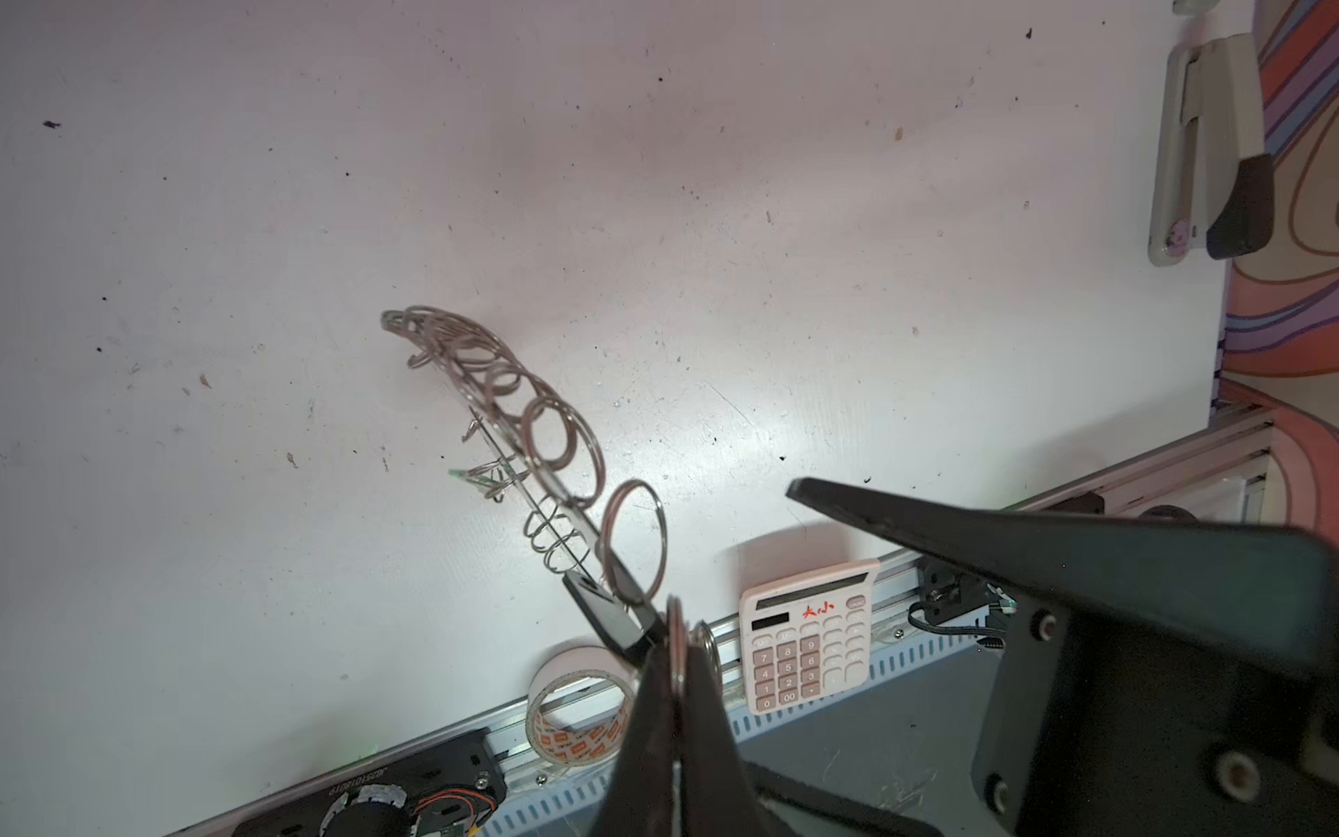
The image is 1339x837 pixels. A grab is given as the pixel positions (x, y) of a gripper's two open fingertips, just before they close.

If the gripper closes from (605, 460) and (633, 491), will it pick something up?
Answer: No

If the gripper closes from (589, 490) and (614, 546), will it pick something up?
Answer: Yes

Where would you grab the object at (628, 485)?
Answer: [[587, 492], [629, 535]]

